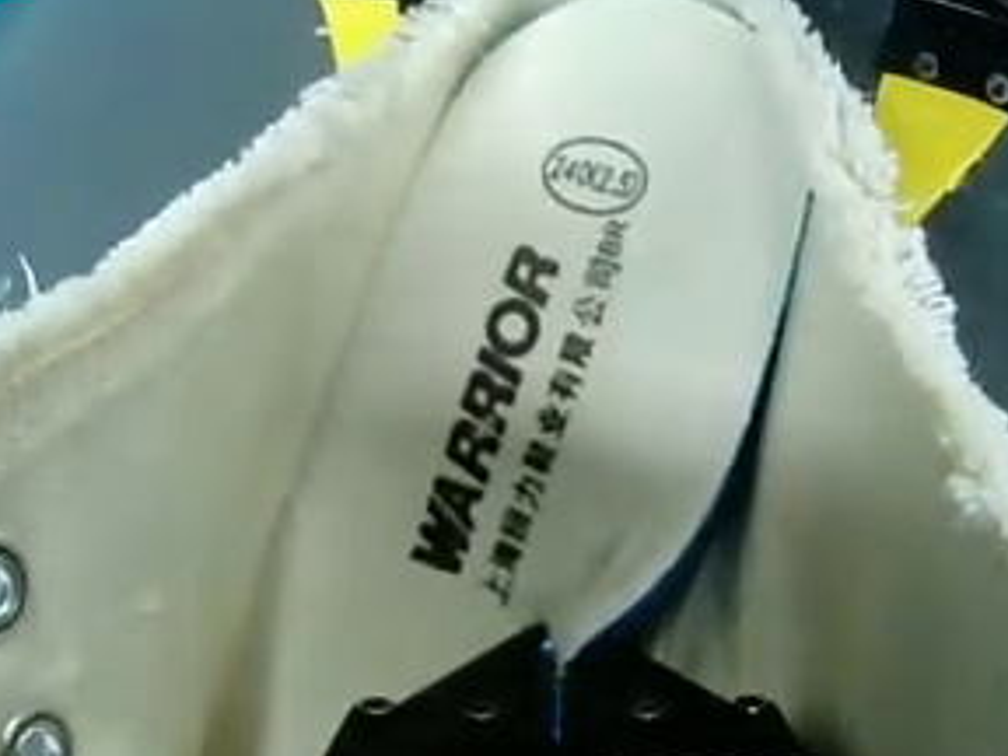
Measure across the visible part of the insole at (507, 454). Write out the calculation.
Physical size ≈ 5.5 cm
Edges: (332, 389), (706, 529)
Size in pixels = sqrt((706 - 332)^2 + (529 - 389)^2) = 399 px
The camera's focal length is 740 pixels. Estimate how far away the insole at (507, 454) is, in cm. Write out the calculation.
Depth = focal length * physical size / size in pixels = 740 * 5.5 / 399 = 10.2 cm
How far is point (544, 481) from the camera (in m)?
0.101
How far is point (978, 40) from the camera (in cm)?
9.1
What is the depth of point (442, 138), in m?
0.102
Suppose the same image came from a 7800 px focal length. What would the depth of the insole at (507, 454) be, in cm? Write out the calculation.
Depth = focal length * physical size / size in pixels = 7800 * 5.5 / 399 = 107.5 cm
